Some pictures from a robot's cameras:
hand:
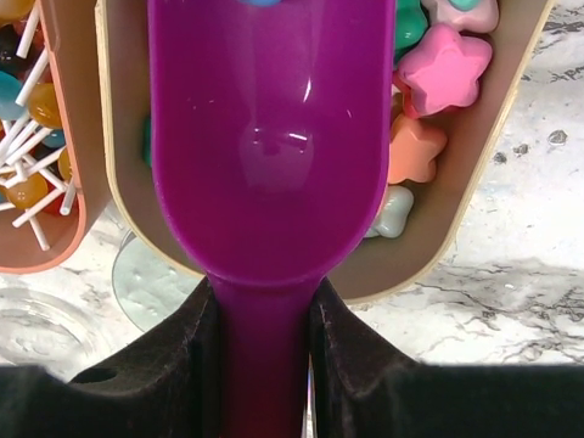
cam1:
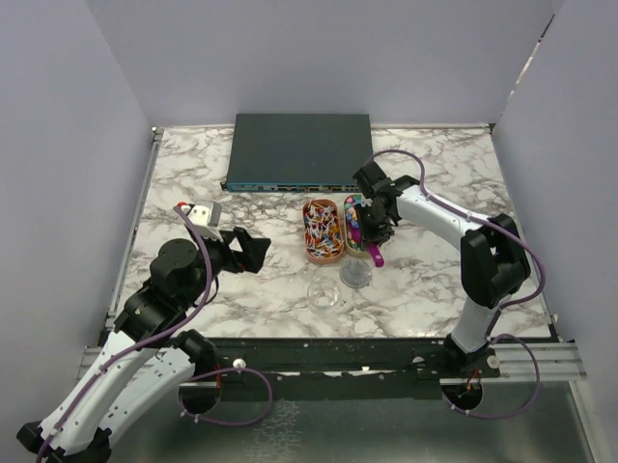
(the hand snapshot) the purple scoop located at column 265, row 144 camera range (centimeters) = 13
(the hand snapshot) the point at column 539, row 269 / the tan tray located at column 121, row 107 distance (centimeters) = 17
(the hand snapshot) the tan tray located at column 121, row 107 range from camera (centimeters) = 13
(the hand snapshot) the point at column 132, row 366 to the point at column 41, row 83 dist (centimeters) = 11
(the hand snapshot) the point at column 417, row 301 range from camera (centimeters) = 21
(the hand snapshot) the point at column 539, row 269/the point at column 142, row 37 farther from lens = point at column 539, row 269
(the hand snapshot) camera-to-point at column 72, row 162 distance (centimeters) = 14
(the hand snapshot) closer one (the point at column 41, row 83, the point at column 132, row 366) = point at column 132, row 366
